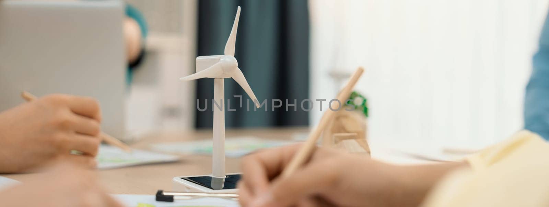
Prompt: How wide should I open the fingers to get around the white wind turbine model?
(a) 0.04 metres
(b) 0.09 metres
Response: (b)

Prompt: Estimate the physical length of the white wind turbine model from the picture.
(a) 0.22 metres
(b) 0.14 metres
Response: (a)

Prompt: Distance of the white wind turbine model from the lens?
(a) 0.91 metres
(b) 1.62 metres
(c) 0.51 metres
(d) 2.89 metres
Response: (a)

